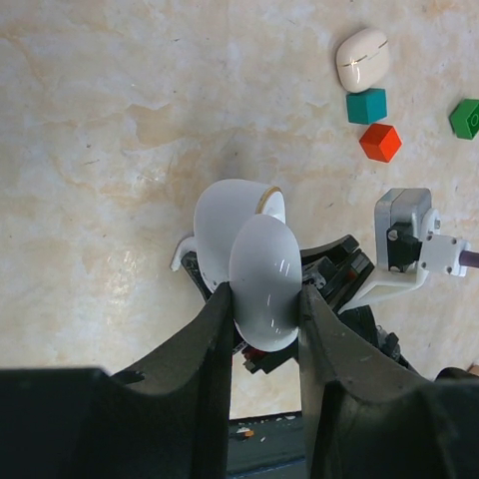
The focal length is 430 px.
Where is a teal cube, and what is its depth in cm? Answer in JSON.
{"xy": [368, 102], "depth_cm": 37.2}
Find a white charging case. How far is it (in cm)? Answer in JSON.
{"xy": [362, 59], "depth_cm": 35.4}
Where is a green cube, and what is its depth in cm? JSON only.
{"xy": [468, 114], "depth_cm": 47.6}
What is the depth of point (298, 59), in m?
0.345
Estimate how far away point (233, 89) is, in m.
0.319
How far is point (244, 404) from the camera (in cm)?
43.1
